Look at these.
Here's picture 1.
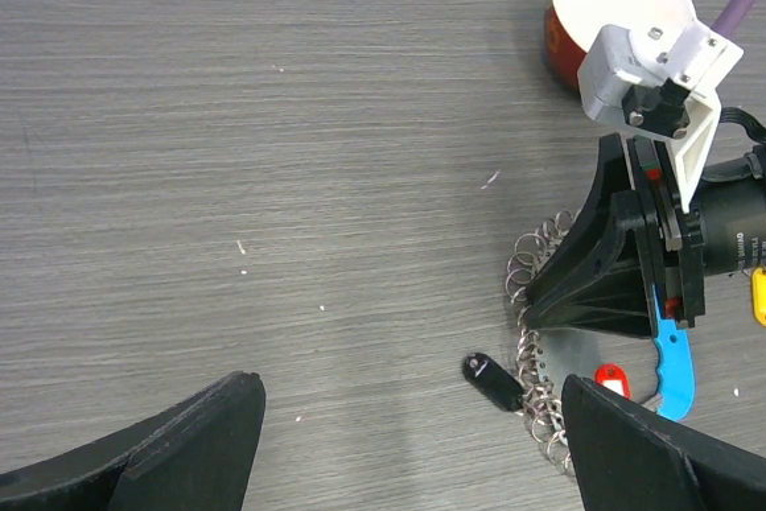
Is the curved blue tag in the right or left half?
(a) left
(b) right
b

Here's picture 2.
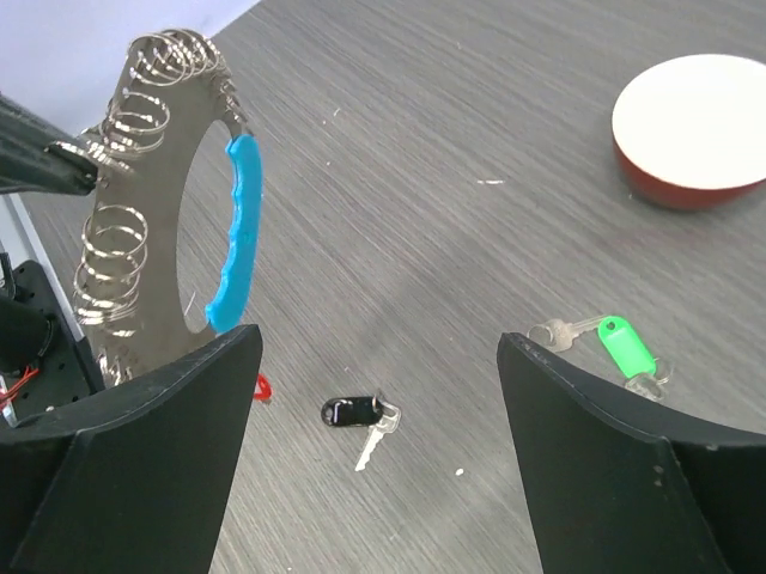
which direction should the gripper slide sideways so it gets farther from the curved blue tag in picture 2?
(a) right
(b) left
a

